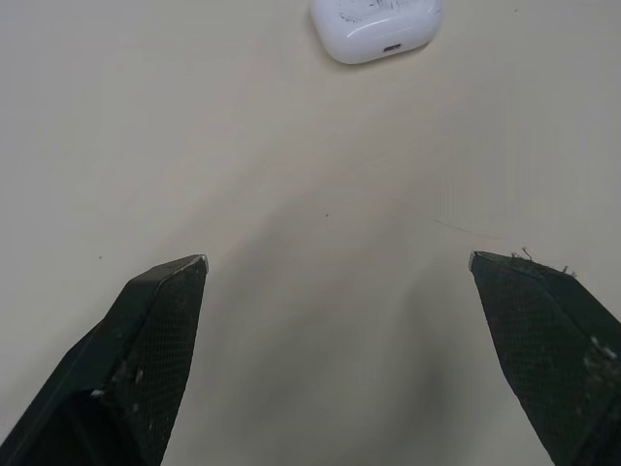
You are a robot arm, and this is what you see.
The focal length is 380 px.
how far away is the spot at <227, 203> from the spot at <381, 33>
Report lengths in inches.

About 3.3in

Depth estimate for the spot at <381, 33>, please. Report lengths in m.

About 0.138m

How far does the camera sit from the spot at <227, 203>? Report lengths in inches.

About 5.3in

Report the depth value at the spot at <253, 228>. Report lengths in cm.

About 13.2cm

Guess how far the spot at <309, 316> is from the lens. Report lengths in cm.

About 11.9cm

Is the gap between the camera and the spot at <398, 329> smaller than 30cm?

Yes

